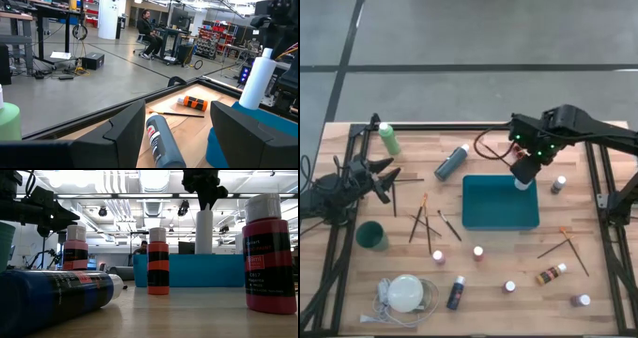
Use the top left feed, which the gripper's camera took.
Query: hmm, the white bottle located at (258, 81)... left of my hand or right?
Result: right
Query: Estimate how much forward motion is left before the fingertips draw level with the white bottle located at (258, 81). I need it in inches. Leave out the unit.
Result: 11.5
